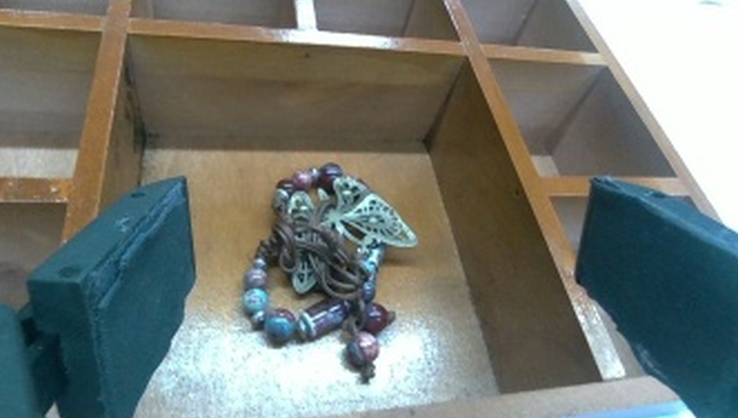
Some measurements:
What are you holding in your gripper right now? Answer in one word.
Nothing

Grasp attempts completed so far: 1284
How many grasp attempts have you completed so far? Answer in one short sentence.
I have completed 1284 grasp attempts so far.

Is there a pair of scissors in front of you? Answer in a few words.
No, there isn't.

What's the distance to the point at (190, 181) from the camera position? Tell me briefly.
Somewhere near 7.1 inches.

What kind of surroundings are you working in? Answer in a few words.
A wooden tray with compartments

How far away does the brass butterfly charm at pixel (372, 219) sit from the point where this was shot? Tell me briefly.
7.0 inches from the camera.

